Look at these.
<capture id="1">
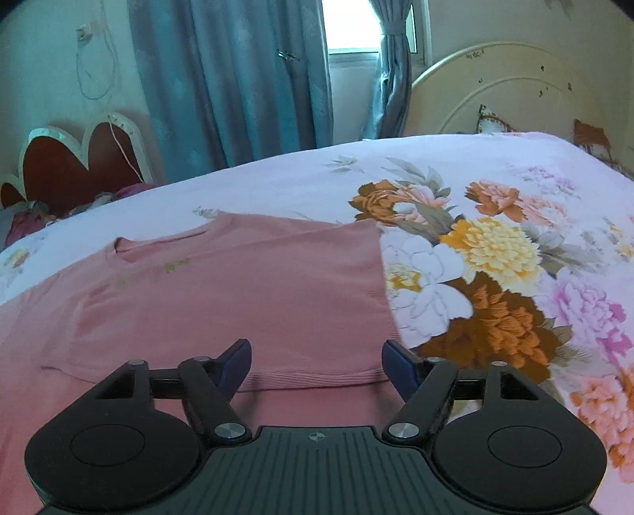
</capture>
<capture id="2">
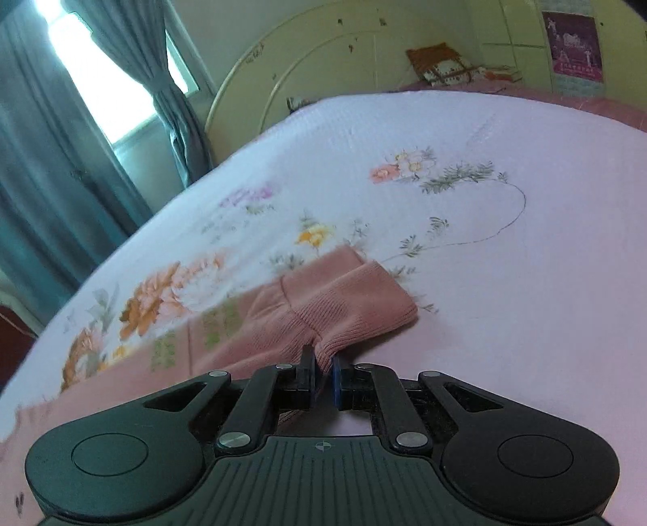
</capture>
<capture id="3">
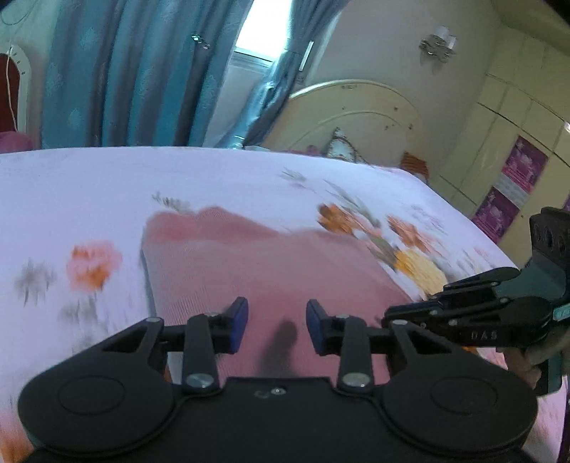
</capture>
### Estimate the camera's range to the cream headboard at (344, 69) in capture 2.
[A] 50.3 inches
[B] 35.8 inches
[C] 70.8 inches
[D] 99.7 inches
[A] 50.3 inches

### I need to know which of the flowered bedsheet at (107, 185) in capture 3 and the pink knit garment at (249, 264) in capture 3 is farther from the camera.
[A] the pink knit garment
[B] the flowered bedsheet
[B] the flowered bedsheet

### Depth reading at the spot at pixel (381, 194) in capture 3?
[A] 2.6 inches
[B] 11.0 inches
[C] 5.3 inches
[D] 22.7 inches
[D] 22.7 inches

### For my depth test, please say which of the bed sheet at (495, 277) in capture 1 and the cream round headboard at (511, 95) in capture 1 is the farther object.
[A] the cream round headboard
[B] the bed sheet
[A] the cream round headboard

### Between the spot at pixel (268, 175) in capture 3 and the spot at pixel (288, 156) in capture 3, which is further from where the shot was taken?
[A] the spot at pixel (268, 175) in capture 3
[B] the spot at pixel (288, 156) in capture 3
[B] the spot at pixel (288, 156) in capture 3

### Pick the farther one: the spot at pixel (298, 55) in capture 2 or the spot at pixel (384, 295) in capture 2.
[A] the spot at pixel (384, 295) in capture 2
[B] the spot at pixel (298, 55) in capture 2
[B] the spot at pixel (298, 55) in capture 2

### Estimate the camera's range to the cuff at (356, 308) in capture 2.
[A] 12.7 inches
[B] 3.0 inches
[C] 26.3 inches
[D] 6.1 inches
[D] 6.1 inches

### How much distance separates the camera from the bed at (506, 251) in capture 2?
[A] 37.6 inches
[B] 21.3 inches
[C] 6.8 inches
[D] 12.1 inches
[C] 6.8 inches

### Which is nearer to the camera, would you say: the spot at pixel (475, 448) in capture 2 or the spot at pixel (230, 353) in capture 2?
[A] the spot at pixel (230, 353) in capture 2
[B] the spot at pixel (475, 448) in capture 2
[B] the spot at pixel (475, 448) in capture 2

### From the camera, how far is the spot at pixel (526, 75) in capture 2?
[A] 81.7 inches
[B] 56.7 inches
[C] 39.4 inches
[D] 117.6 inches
[B] 56.7 inches

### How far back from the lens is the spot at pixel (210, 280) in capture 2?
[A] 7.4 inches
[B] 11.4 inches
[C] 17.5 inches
[B] 11.4 inches

